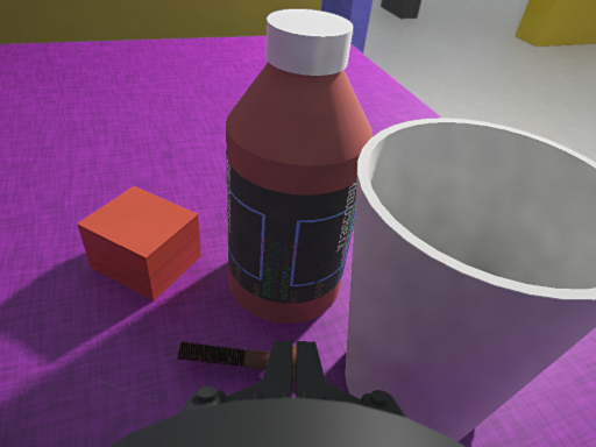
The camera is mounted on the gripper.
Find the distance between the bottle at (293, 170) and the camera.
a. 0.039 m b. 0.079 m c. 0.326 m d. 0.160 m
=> d. 0.160 m
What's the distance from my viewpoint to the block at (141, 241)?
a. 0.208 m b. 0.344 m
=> a. 0.208 m
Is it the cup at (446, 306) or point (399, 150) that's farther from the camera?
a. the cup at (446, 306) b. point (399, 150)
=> b. point (399, 150)
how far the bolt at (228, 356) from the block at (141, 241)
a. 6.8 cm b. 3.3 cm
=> a. 6.8 cm
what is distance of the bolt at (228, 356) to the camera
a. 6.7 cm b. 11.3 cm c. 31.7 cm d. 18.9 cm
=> d. 18.9 cm
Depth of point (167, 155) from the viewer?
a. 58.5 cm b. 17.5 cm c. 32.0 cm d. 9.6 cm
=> c. 32.0 cm
